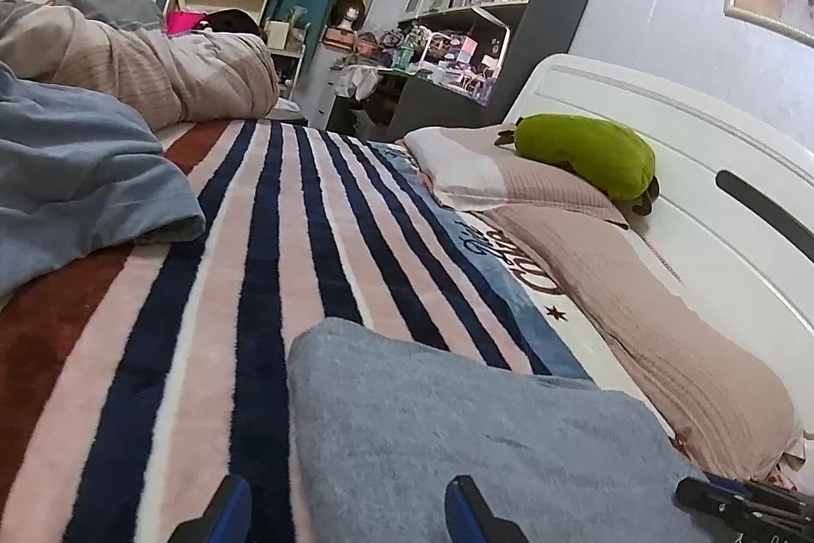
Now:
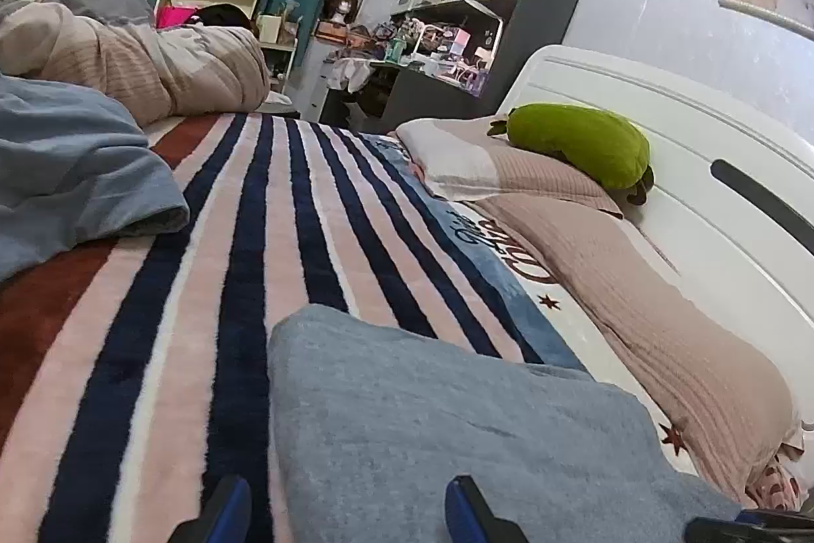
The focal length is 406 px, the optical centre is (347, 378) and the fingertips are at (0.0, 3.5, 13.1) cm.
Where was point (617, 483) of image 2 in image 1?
[625, 491]
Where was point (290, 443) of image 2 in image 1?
[314, 454]
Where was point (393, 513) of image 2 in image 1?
[415, 521]
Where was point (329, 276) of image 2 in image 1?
[343, 287]
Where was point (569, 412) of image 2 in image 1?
[577, 423]
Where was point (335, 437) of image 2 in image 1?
[359, 449]
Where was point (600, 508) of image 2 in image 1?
[608, 515]
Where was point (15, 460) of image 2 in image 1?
[37, 468]
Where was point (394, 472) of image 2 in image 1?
[415, 482]
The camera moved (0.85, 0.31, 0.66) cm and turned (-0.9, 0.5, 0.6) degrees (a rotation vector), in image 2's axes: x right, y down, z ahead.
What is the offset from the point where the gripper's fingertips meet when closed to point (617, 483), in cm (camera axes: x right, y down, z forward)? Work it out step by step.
Match in image 1: (625, 491)
Lens distortion: too large to triangulate
Estimated depth ≈ 20.2 cm
Right of the camera ≈ 16.5 cm
Down from the camera ≈ 6.4 cm
Offset = (right, down, depth) − fingertips = (16.5, 6.4, 20.2) − (0.0, 3.5, 13.1) = (16.5, 2.9, 7.1) cm
Between the fingers? no
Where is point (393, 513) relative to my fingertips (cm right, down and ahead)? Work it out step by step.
Match in image 1: (415, 521)
Lens distortion: too large to triangulate
Estimated depth ≈ 14.0 cm
Right of the camera ≈ 1.7 cm
Down from the camera ≈ 4.9 cm
Offset = (right, down, depth) − fingertips = (1.7, 4.9, 14.0) − (0.0, 3.5, 13.1) = (1.7, 1.4, 0.9) cm
Between the fingers? maybe
